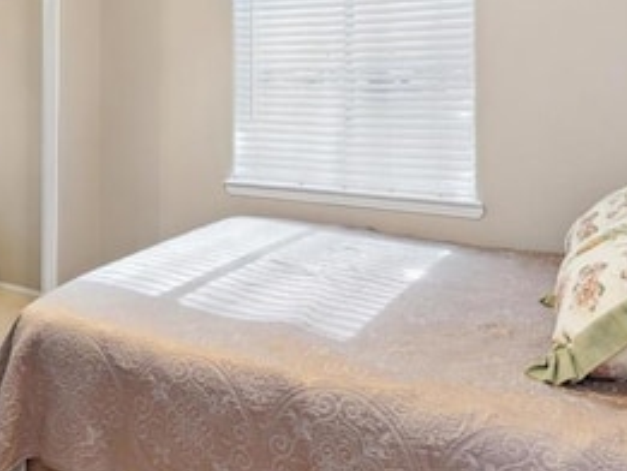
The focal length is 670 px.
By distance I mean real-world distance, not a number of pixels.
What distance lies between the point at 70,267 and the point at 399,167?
6.26ft

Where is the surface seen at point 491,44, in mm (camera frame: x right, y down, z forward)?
(756, -862, 3147)

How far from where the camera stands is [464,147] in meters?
3.28

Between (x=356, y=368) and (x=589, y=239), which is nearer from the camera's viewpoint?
(x=356, y=368)

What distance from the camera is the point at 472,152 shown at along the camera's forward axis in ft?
10.7

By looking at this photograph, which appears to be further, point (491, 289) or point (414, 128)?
point (414, 128)

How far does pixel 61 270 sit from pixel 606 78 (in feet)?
9.23

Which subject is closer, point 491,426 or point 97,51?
point 491,426

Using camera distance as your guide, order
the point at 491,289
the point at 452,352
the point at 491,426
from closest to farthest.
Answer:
the point at 491,426 → the point at 452,352 → the point at 491,289

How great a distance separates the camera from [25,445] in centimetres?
191

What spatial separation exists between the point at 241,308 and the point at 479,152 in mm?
1608

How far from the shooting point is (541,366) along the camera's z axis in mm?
1812

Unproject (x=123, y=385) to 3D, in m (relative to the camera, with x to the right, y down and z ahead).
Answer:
(-0.52, 0.40, 1.81)

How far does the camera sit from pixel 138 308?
2.00 metres

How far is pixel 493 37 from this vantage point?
314cm

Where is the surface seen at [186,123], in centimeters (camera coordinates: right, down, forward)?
(-72, -63, 369)

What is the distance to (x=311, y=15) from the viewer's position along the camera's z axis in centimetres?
337

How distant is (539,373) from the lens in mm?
1781

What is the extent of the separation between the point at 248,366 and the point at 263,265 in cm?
88

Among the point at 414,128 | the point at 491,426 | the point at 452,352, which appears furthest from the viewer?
the point at 414,128

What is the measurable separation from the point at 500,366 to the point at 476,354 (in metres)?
0.08

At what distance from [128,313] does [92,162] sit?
2.14 meters

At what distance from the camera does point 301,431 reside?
1.68 meters
